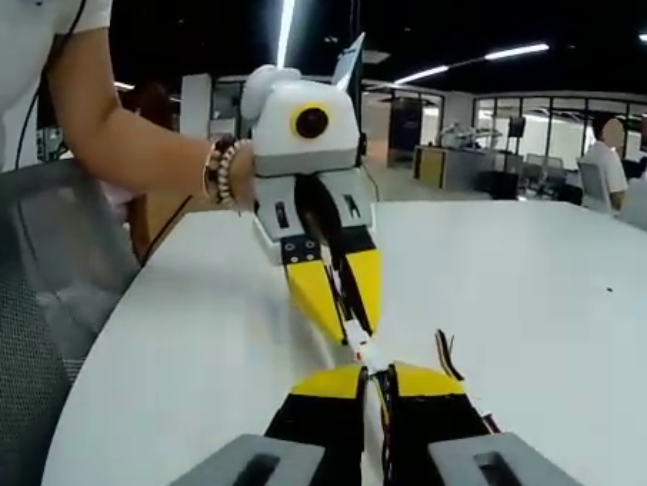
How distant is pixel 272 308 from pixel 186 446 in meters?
0.16

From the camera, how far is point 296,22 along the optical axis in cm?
354.4

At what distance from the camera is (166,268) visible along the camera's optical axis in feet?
1.17

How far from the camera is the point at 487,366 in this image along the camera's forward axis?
19.1 cm

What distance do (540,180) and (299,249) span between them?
5.55 m

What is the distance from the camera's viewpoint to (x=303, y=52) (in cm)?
477.5

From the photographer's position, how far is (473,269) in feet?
1.14

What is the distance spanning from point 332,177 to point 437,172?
16.186ft

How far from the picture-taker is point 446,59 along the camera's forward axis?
4.42 meters

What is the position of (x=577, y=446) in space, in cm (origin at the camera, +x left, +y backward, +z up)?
(-14.7, -10.1, -13.0)

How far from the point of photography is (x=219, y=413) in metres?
0.16

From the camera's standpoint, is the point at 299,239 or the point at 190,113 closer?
the point at 299,239

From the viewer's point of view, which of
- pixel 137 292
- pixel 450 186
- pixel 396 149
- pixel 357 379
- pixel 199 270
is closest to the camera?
pixel 357 379

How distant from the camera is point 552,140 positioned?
432.8cm

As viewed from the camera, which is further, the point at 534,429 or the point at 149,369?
the point at 149,369

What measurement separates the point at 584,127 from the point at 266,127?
632.2 cm

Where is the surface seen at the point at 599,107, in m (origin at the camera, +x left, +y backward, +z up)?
(-5.046, -3.426, 2.574)

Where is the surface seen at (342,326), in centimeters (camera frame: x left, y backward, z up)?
(-0.9, -14.9, -4.2)

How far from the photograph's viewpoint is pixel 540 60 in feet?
11.11

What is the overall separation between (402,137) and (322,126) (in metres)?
5.59

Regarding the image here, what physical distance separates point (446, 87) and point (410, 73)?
2.540ft

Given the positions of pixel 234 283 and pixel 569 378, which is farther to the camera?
pixel 234 283

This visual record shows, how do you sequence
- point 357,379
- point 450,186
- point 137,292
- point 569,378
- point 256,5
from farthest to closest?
point 450,186
point 256,5
point 137,292
point 569,378
point 357,379
